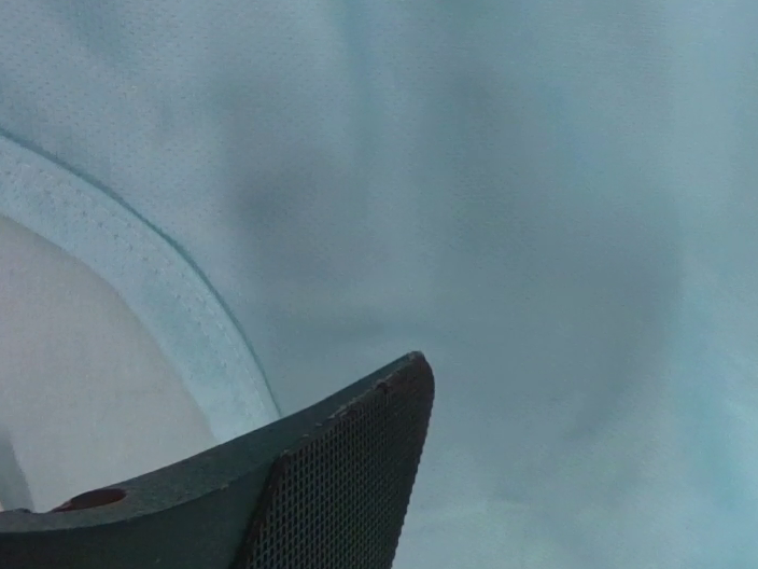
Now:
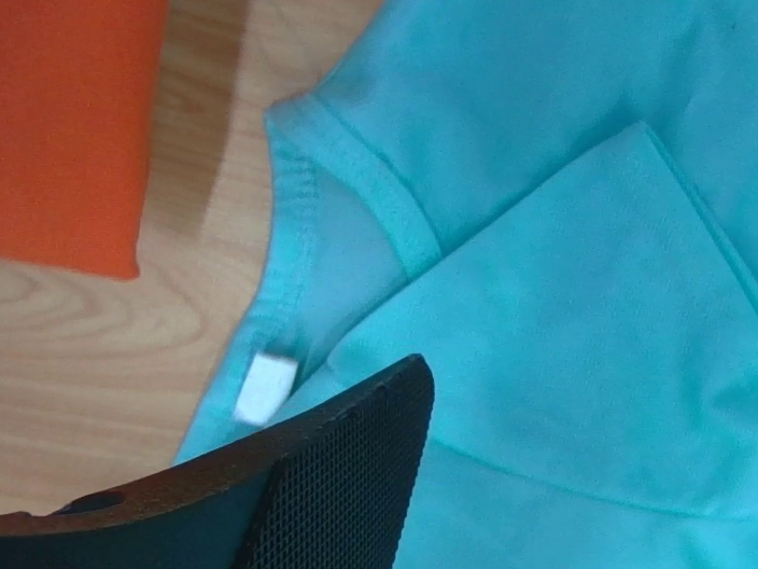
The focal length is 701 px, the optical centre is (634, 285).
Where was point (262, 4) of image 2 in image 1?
out of view
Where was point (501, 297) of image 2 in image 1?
hidden
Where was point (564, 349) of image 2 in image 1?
hidden
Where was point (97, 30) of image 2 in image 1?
out of view
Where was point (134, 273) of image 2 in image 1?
out of view
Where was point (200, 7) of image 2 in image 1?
out of view
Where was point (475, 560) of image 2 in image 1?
out of view
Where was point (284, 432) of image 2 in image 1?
on the gripper
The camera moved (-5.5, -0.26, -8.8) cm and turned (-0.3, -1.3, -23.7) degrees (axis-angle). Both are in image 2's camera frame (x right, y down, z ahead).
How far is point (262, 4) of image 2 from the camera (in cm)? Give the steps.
Same point in image 1: out of view, so can't triangulate
Depth ≈ 21.1 cm
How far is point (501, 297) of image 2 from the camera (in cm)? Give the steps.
Same point in image 1: hidden, so can't triangulate
Depth ≈ 25.3 cm
